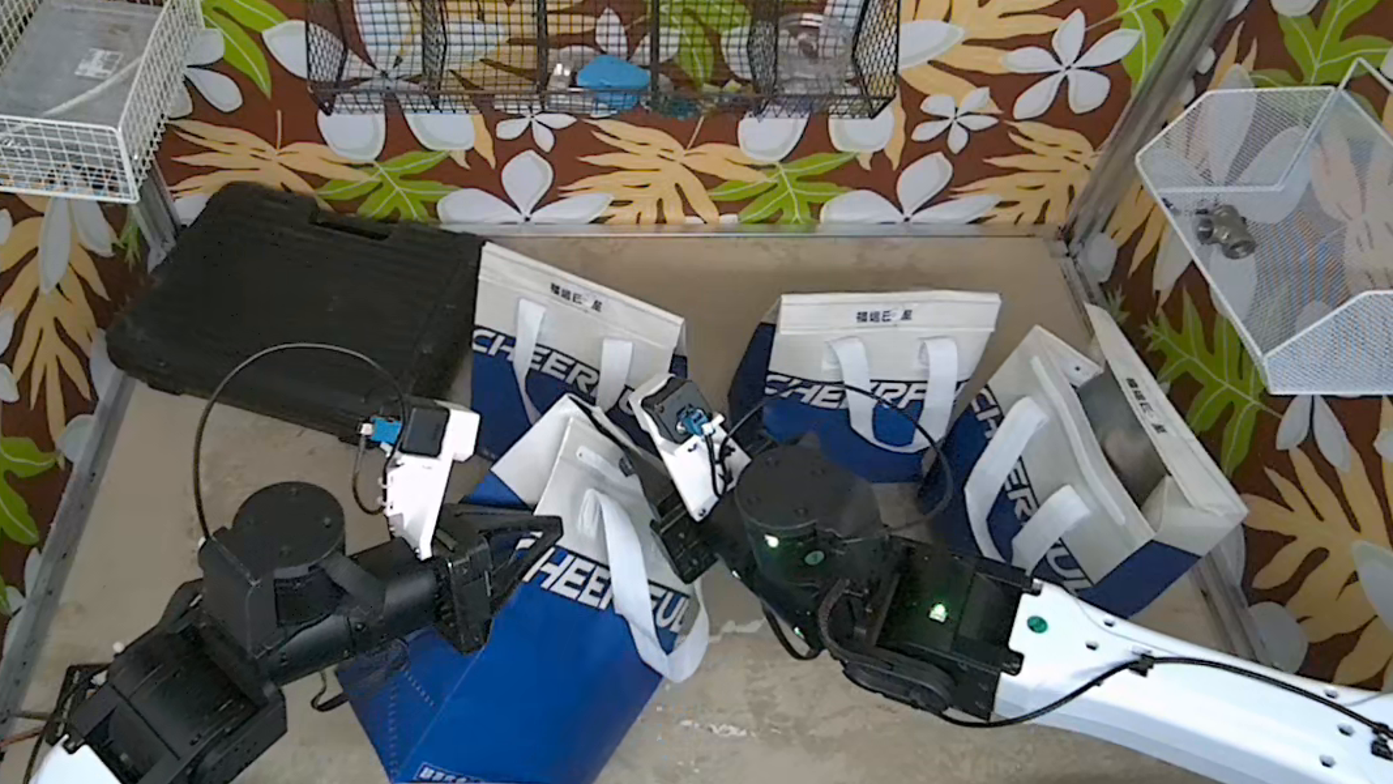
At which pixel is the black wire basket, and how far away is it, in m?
(548, 8), 0.992 m
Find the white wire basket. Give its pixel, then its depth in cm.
(46, 63), 87.1 cm
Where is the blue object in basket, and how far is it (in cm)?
(614, 80), 96.4 cm
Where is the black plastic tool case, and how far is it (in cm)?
(270, 307), 105.2 cm
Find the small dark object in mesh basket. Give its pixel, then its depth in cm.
(1225, 226), 86.5 cm
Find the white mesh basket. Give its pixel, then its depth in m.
(1345, 252), 0.835 m
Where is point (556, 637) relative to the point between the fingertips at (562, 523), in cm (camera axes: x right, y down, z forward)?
-0.4, 8.2, 1.8
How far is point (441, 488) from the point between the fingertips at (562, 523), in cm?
10.4
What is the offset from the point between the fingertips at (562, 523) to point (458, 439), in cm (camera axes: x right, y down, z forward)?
-6.1, -6.3, -6.3
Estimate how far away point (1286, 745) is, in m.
0.437
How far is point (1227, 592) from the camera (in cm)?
97.5
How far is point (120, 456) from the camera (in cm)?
103.9
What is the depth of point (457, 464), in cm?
57.9
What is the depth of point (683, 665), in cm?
71.9
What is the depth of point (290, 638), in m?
0.508
